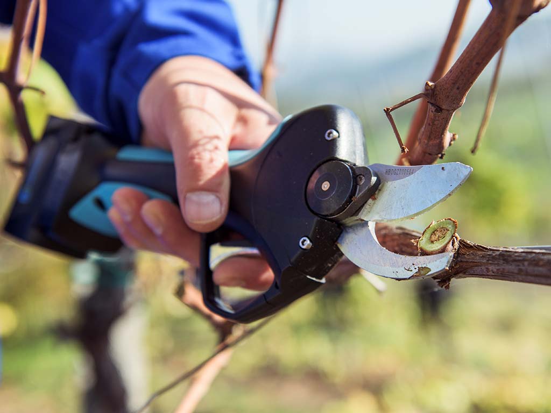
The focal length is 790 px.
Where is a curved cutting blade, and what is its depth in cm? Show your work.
Position in the image: (411, 189)
Edges: (358, 215), (472, 168)
Span in the image = √((472 - 358)² + (215 - 168)²) = 123 px
Actual span ≈ 5.7 cm
Distance = focal length × actual span / span in the image = 790 × 5.7 / 123 = 36.6 cm
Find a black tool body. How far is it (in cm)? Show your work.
Position in the image: (259, 201)
Edges: (19, 193), (364, 201)
Span in the image = √((364 - 19)² + (201 - 193)²) = 345 px
Actual span ≈ 18.9 cm
Distance = focal length × actual span / span in the image = 790 × 18.9 / 345 = 43.3 cm
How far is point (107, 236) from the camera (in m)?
0.575
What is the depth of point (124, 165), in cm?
53.2
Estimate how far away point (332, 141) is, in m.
0.396
